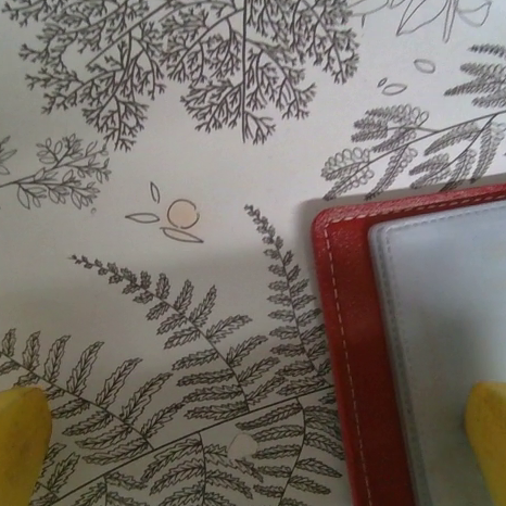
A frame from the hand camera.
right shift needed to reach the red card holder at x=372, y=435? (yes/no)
yes

